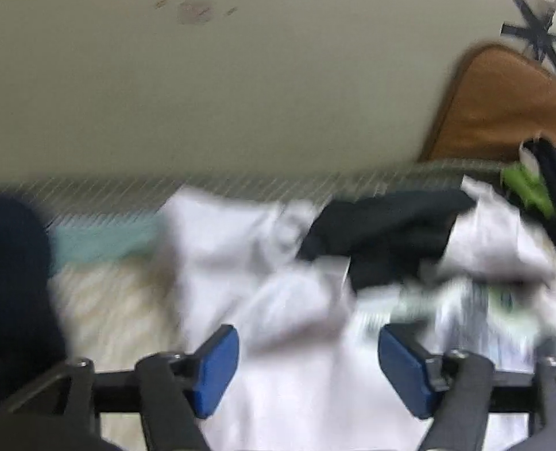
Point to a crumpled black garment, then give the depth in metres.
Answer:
[384,231], 0.365 metres

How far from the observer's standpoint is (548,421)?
0.06 metres

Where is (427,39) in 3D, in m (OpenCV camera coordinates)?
(0.187, -0.240, 0.491)

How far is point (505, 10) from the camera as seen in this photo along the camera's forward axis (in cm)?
48.5

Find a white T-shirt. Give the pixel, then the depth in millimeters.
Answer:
[304,391], 251 millimeters

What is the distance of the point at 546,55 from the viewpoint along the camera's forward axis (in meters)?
0.53

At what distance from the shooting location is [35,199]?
0.45 meters

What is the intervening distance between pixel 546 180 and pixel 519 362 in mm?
305

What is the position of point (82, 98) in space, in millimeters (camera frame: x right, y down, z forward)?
(-221, -142, 435)

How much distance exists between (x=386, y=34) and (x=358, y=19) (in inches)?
1.65

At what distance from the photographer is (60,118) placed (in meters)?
0.44

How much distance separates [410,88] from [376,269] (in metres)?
0.30

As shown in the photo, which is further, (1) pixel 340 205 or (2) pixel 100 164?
(2) pixel 100 164

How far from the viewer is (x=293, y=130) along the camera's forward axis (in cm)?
51.9

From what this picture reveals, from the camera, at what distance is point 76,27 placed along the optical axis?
0.39m

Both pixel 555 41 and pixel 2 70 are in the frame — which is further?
pixel 555 41

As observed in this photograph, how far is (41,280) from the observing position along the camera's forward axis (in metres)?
0.25

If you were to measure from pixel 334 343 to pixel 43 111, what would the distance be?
1.308ft

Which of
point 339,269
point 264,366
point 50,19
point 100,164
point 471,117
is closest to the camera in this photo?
point 264,366
